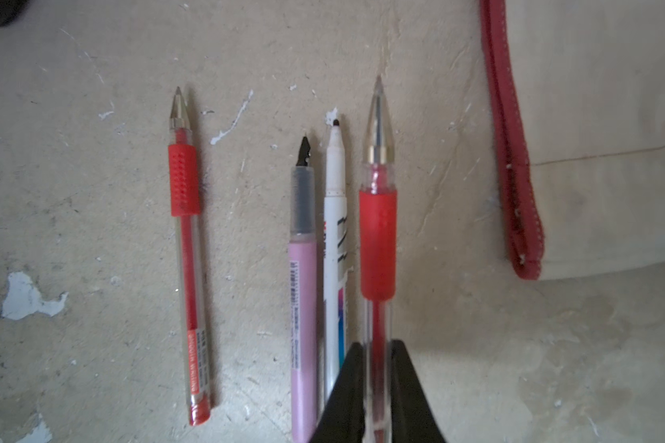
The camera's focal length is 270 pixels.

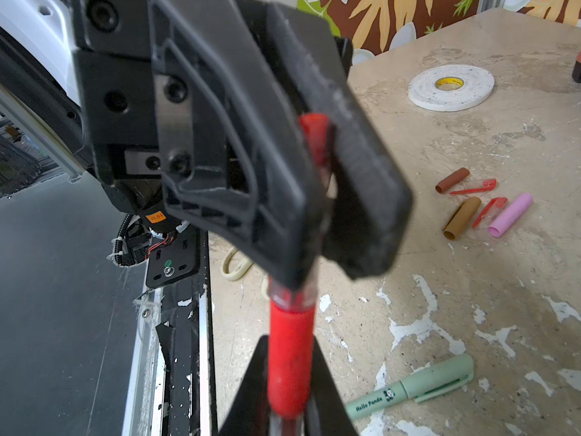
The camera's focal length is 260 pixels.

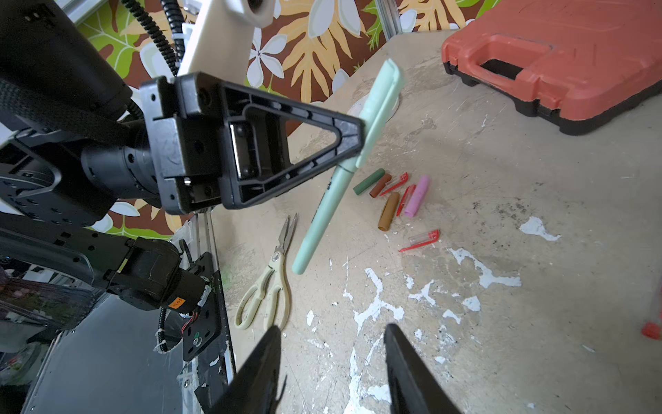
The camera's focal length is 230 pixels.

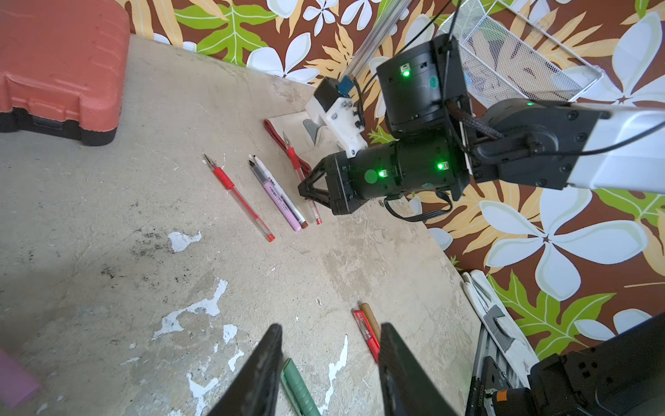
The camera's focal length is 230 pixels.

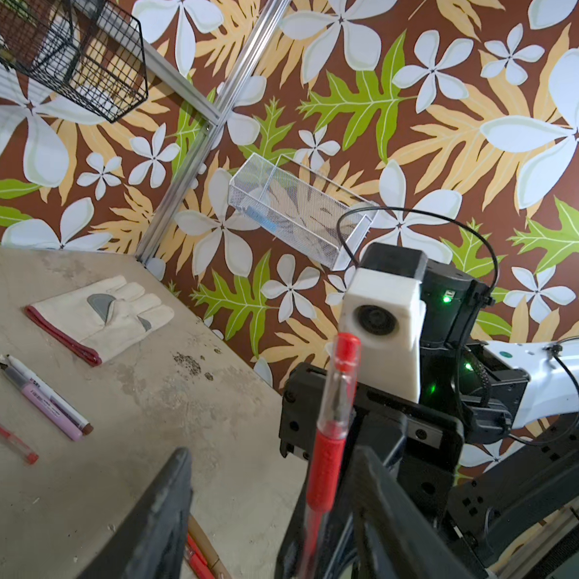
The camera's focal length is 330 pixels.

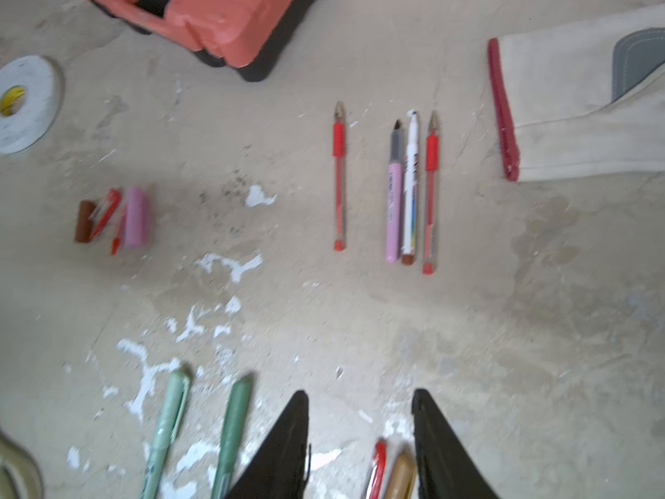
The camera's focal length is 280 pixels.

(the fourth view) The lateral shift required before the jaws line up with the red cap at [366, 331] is 0.049 metres to the right.
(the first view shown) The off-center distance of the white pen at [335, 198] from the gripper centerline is 0.015 metres to the left.
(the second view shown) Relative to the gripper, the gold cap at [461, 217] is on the right.
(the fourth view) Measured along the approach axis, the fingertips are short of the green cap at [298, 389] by 0.062 metres.
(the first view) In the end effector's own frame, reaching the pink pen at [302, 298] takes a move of 0.028 metres to the left, 0.004 metres up and 0.023 metres forward.
